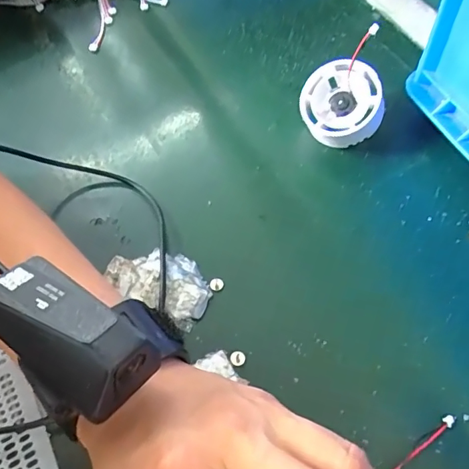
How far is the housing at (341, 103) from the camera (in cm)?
33.4
